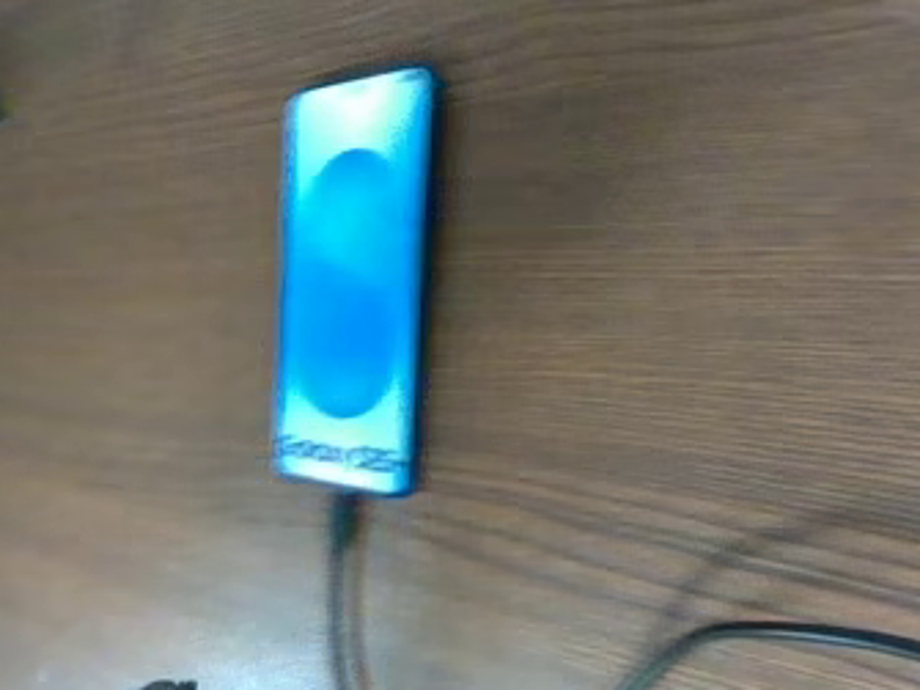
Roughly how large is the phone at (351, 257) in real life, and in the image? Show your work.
True size ~ 15.6 cm
Opposite edges: (339, 485), (362, 79)
Size in pixels = sqrt((362 - 339)**2 + (485 - 79)**2) = 407 px
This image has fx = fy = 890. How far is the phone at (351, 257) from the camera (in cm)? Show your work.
Depth = focal length * true size / size in pixels = 890 * 15.6 / 407 = 34.1 cm
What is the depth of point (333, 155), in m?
0.349
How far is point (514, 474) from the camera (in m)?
0.307
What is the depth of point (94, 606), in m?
0.479
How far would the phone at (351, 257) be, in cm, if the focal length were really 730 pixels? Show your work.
Depth = focal length * true size / size in pixels = 730 * 15.6 / 407 = 28.0 cm
